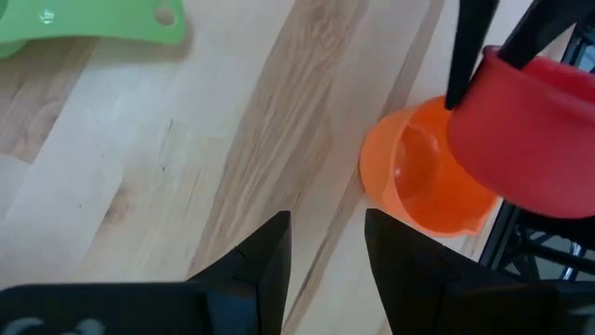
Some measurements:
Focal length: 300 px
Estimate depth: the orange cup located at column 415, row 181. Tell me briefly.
Estimated at 0.235 m.
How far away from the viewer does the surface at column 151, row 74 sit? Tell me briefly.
Depth: 0.173 m.
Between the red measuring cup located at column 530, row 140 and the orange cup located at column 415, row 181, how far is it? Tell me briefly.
Straight line: 0.123 m.
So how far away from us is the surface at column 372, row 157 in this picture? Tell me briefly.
Estimated at 0.200 m.
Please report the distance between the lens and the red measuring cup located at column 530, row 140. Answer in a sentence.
The depth is 0.114 m.
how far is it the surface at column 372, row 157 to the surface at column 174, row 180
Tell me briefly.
Just about 0.126 m.
